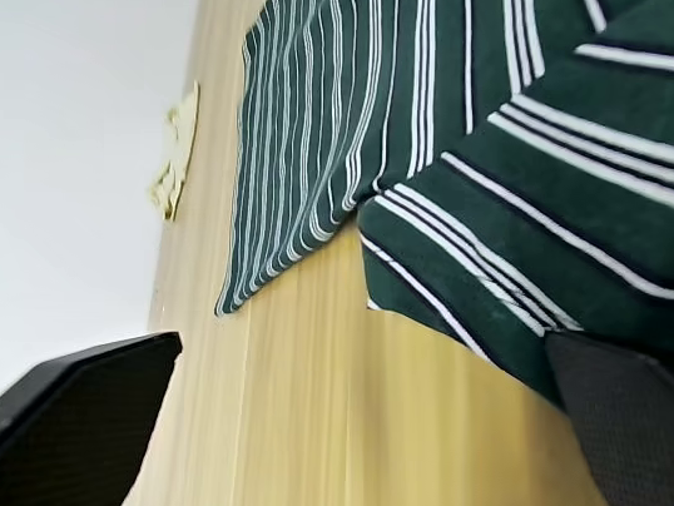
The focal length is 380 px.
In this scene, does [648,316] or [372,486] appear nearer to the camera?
[648,316]

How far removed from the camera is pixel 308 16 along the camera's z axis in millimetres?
283

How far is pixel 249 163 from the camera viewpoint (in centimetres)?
34.6

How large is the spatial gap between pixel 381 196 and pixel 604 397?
113 mm

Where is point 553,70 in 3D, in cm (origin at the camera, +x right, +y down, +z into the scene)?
(6.0, -5.0, 11.0)

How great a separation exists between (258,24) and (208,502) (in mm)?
426

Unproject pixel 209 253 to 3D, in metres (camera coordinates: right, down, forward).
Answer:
(-0.133, 0.002, 0.403)

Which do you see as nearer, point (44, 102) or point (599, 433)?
point (599, 433)

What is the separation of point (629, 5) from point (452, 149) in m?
0.057

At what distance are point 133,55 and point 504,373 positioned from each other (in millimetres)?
874

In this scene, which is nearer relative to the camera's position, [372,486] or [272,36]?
[372,486]

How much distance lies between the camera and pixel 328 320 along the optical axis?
0.192 meters

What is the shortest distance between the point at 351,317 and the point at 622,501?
0.412 feet

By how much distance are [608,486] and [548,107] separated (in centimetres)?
9.5

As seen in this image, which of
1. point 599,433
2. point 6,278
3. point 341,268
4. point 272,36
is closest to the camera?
point 599,433

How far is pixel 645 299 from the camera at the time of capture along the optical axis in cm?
8.4

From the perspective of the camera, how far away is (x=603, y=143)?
0.096m

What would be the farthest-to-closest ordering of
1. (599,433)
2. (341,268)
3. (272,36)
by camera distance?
1. (272,36)
2. (341,268)
3. (599,433)

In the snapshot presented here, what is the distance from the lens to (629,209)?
0.089m

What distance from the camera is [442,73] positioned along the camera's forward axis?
5.94 inches

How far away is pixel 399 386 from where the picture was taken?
0.467 ft

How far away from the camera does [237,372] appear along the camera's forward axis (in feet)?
0.918

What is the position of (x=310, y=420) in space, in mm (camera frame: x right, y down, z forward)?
(-14, 86, 187)
